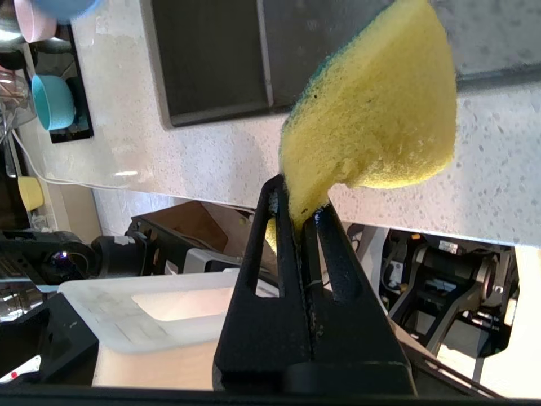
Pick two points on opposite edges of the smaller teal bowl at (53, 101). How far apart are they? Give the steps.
Real size: about 11.8 cm
Edge pixels: (48, 75), (59, 128)
Apparent size = sqrt((59 - 48)^2 + (128 - 75)^2) = 54 px
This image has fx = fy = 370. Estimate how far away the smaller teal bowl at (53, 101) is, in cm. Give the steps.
Distance = focal length * real size / apparent size = 370 * 11.8 / 54 = 80.9 cm
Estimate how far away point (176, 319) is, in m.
0.335
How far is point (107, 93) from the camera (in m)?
0.654
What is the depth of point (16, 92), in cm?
112.1
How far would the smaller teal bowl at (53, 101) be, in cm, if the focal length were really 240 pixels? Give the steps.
Distance = focal length * real size / apparent size = 240 * 11.8 / 54 = 52.4 cm
